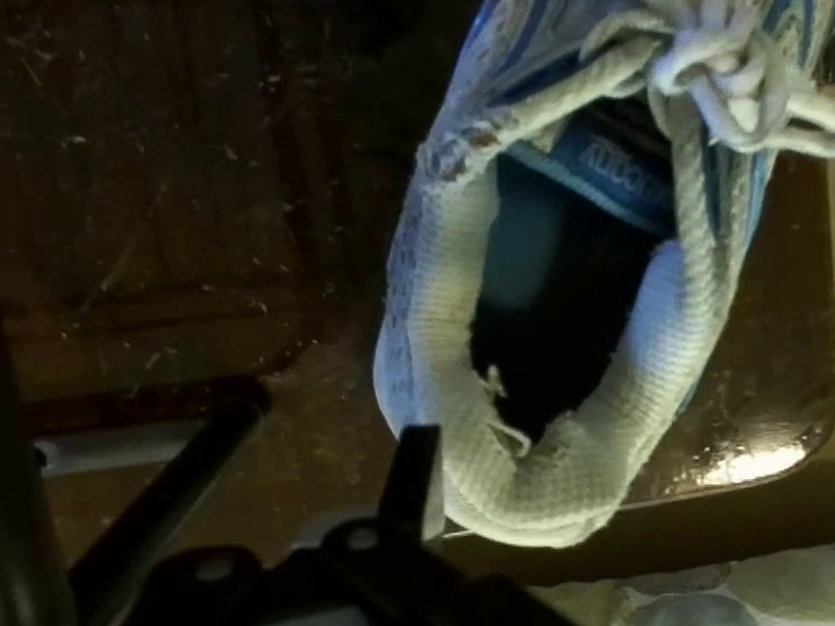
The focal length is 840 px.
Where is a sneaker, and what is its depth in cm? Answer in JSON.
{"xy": [540, 273], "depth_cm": 23.5}
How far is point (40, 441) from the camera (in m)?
0.27
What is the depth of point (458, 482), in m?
0.20
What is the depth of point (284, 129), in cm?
26.5
